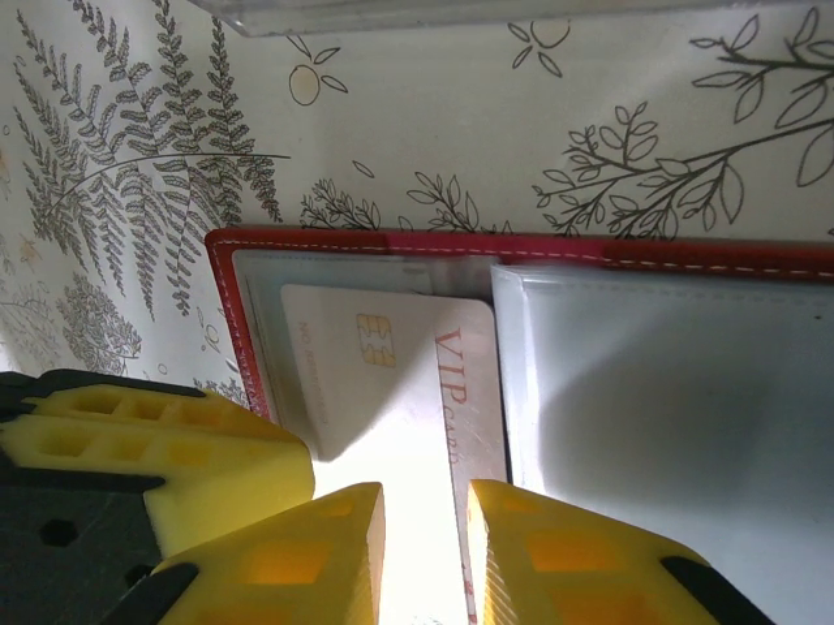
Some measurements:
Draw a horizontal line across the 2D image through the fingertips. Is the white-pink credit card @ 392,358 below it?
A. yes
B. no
B. no
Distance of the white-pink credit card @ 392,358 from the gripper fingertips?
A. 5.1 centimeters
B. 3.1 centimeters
B. 3.1 centimeters
